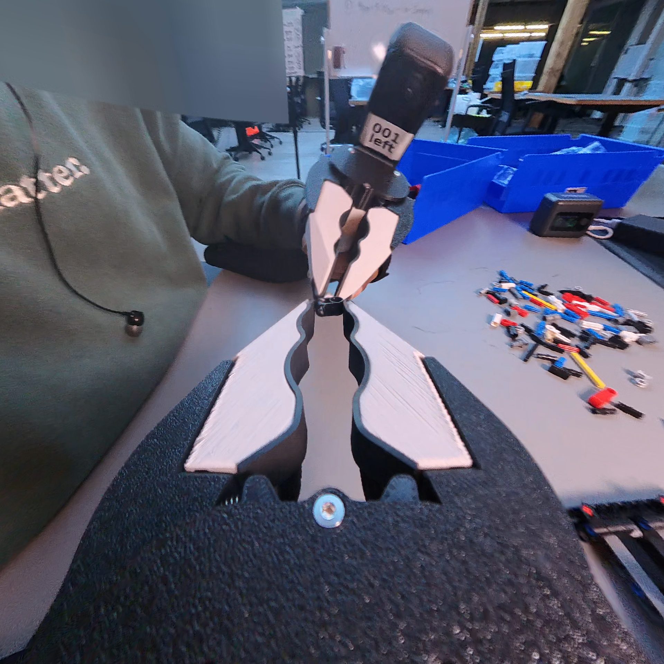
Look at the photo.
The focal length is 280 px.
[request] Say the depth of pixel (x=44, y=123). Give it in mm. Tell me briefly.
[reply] The photo places pixel (x=44, y=123) at a depth of 188 millimeters.
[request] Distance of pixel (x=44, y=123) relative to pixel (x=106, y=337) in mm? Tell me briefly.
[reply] The distance of pixel (x=106, y=337) from pixel (x=44, y=123) is about 148 millimeters.
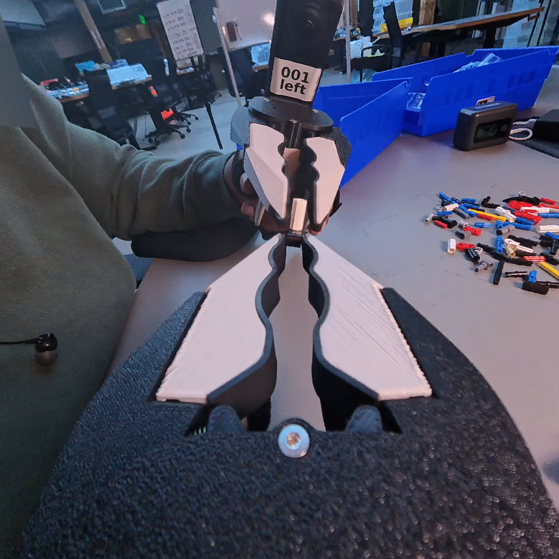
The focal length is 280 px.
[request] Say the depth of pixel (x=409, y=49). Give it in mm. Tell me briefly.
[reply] The photo places pixel (x=409, y=49) at a depth of 2841 millimeters.
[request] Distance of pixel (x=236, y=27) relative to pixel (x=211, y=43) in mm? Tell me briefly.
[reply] The distance of pixel (x=211, y=43) from pixel (x=236, y=27) is about 2422 millimeters.
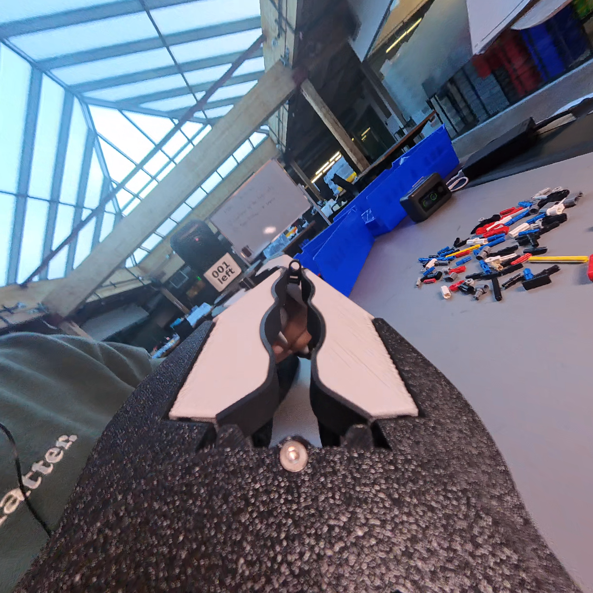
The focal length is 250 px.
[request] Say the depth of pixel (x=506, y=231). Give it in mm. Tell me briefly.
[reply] The photo places pixel (x=506, y=231) at a depth of 272 millimeters.
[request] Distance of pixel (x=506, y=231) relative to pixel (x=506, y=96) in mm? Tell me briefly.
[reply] The distance of pixel (x=506, y=96) from pixel (x=506, y=231) is about 5408 millimeters.
